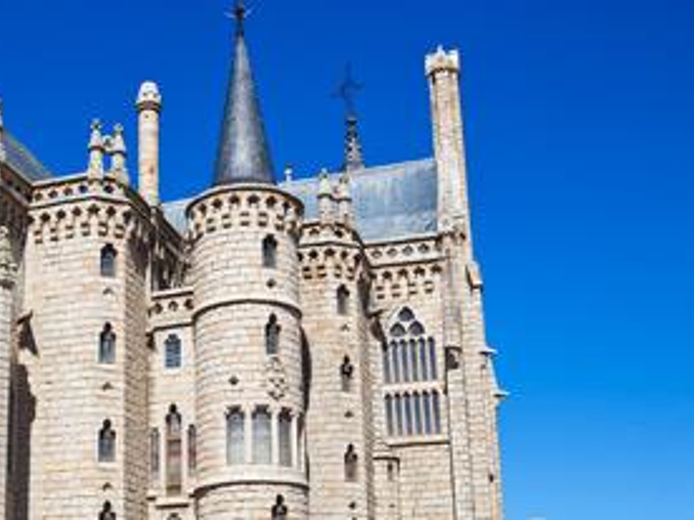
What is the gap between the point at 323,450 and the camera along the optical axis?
142 feet

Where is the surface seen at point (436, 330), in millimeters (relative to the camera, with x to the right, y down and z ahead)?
(2913, 2299, 49305)

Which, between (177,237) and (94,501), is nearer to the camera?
(94,501)

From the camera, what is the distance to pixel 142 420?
39.9 m

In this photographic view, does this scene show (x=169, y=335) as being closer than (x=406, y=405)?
Yes

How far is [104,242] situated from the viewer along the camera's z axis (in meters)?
40.1

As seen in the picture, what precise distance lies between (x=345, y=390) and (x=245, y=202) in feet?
22.6

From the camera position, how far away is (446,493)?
4728 cm

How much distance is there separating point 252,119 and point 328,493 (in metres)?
11.1

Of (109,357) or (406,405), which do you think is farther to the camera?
(406,405)

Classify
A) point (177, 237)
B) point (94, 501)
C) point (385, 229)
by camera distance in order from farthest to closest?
1. point (385, 229)
2. point (177, 237)
3. point (94, 501)

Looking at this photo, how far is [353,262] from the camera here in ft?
150

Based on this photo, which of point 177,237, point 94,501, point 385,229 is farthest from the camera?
point 385,229

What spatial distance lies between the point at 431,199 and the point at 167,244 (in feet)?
45.1

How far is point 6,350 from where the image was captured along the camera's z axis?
36336 mm

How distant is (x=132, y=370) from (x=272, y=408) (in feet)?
12.9

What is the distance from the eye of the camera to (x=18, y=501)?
1486 inches

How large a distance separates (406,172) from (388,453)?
1430 centimetres

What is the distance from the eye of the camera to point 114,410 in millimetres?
38562

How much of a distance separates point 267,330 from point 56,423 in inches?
239

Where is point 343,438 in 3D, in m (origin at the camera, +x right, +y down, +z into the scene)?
(-0.11, 5.17, 43.72)

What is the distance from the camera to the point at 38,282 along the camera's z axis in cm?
3993

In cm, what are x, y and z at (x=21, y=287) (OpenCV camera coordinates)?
(-865, 74, 3995)
